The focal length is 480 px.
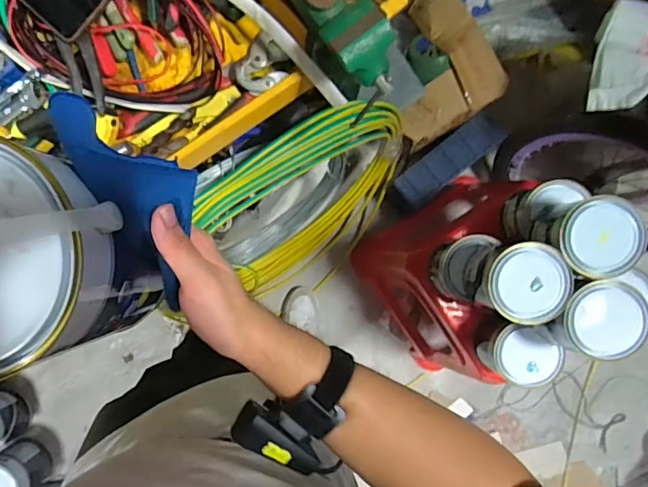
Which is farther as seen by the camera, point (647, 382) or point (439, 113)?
point (647, 382)

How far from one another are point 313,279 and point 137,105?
2.517 ft

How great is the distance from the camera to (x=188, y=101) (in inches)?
23.63

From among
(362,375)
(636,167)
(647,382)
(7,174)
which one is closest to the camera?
(7,174)

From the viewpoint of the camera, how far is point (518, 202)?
78.1 cm

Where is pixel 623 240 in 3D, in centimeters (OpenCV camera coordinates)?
(37.3, -0.1, 63.2)

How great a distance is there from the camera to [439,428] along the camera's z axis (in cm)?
33.5

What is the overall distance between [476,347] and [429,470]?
1.835ft

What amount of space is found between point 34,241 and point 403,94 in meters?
0.940

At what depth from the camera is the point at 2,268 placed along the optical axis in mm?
270

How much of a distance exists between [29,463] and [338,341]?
88.2 cm

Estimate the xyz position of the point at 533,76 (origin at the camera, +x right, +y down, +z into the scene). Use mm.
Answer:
(508, -404, 1237)

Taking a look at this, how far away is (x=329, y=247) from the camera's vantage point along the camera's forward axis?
4.199 ft

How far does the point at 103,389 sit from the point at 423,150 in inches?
42.47

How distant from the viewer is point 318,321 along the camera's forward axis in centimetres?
127.9

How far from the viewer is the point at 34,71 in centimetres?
54.6

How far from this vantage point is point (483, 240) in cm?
75.4

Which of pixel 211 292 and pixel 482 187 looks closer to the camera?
pixel 211 292

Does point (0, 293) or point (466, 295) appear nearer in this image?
point (0, 293)

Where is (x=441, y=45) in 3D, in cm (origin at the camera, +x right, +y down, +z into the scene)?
(24.7, -42.0, 106.9)

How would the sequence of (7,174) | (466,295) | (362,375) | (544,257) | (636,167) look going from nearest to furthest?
(7,174)
(362,375)
(544,257)
(466,295)
(636,167)

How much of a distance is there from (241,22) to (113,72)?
17.7 centimetres

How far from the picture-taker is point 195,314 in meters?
0.310
